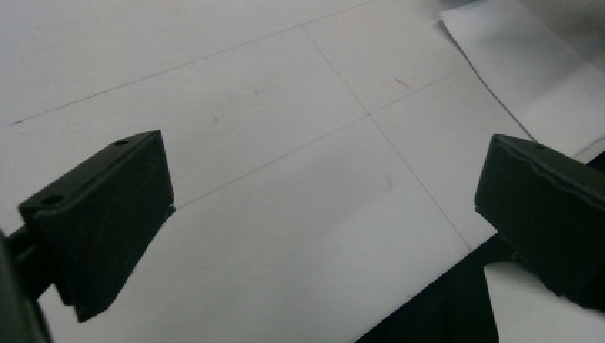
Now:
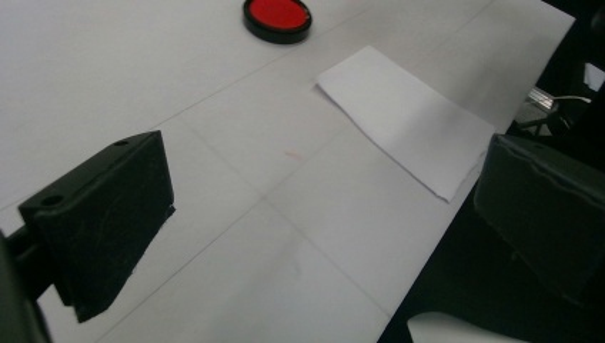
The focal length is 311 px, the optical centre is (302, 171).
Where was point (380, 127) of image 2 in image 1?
[499, 76]
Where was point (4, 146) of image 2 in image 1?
[163, 25]
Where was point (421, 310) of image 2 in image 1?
[500, 259]
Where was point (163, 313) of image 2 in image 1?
[268, 185]
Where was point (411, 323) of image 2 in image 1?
[488, 270]
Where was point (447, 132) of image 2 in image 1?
[577, 96]
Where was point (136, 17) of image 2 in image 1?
out of view
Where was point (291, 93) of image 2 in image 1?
[412, 26]
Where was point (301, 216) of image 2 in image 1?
[401, 139]
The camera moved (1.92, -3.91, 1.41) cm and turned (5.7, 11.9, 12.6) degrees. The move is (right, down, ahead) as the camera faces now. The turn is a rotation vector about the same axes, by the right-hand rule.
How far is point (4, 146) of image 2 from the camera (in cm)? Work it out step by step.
Match in image 1: (163, 25)
Lens distortion: small
Without the rotation = (163, 25) rotated by (-5.7, -11.9, -12.6) degrees = (55, 88)
Parallax in y = 88 - 146 = -58 px
Pixels from centre = 88 - 171 = -83 px
Depth = (focal length · move down - pixels from centre · move ahead) / parallax = (311 · (-3.91) - (-83) · 1.41) / (-58) = (-1216.01 - (-117.03)) / (-58) = -1098.98 / (-58) = 18.9 cm
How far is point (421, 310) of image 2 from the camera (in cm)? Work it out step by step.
Match in image 1: (500, 259)
Lens distortion: small
Without the rotation = (500, 259) rotated by (-5.7, -11.9, -12.6) degrees = (439, 246)
Parallax in y = 246 - 310 = -64 px
Pixels from centre = 246 - 171 = 75 px
Depth = (focal length · move down - pixels from centre · move ahead) / parallax = (311 · (-3.91) - 75 · 1.41) / (-64) = (-1216.01 - 105.75) / (-64) = -1321.76 / (-64) = 20.7 cm
